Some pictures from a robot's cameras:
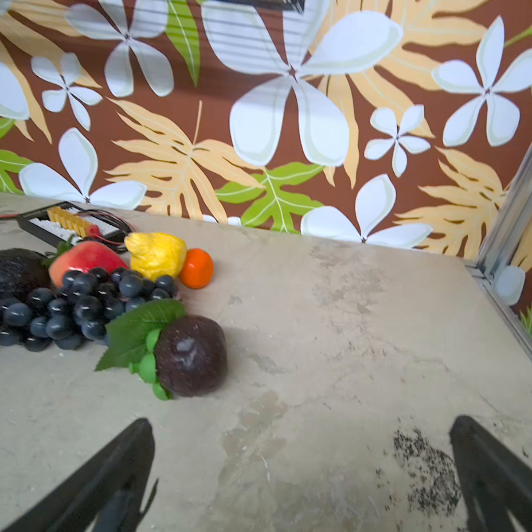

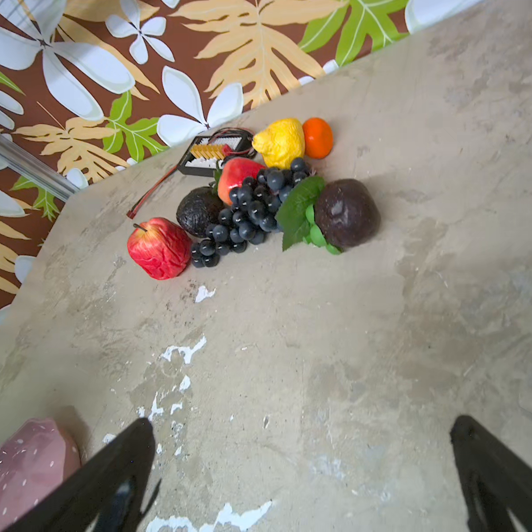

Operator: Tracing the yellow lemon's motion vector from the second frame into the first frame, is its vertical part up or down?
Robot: down
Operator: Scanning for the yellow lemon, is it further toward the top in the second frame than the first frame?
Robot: yes
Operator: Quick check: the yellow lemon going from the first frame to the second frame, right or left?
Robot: right
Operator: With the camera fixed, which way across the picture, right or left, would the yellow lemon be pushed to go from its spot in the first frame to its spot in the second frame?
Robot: right
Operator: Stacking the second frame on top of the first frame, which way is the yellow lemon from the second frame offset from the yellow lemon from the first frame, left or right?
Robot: right
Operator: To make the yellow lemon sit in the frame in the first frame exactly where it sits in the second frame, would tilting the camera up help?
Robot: no
